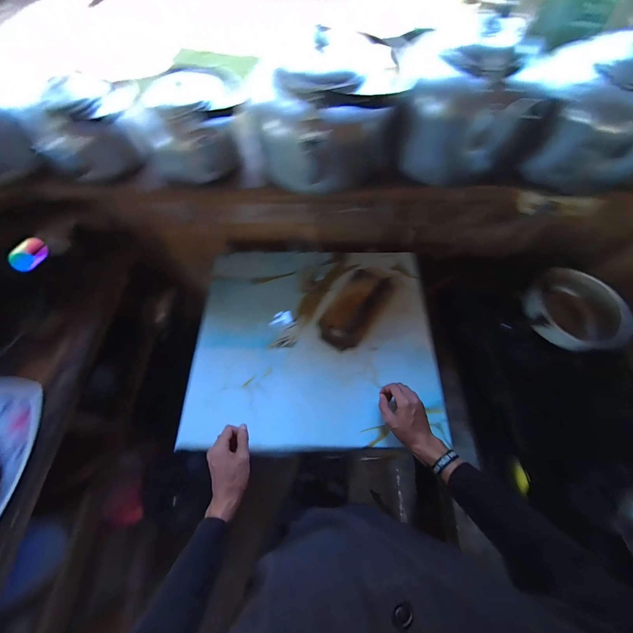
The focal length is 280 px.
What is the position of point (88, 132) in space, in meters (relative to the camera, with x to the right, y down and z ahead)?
(-0.408, -0.329, 0.497)

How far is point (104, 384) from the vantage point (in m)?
0.788

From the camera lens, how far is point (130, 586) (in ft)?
3.239

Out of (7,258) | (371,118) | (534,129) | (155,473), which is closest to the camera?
(371,118)

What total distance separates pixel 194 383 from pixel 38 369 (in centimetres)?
34.5

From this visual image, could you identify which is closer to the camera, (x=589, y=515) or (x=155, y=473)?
(x=589, y=515)

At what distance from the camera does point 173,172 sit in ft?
1.812

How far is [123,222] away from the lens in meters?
0.712

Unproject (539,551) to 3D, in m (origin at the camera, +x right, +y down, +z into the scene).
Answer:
(0.323, 0.341, 0.419)

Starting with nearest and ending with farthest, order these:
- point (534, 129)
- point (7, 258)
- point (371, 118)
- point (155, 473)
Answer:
1. point (371, 118)
2. point (534, 129)
3. point (7, 258)
4. point (155, 473)

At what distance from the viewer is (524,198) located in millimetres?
669

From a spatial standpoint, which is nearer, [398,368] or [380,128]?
[380,128]

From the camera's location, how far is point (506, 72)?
1.406ft

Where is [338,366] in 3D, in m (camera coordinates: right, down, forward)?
(0.051, 0.118, 0.666)

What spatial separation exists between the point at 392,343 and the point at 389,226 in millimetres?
325

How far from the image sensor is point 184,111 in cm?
49.4

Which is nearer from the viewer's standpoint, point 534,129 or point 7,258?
point 534,129

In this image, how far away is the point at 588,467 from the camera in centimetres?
57.3

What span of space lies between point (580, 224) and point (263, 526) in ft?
4.143

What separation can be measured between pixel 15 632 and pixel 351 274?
3.766ft

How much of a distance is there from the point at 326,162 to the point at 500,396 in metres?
0.669

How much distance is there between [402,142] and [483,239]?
54.4 centimetres

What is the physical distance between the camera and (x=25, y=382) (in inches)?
24.08
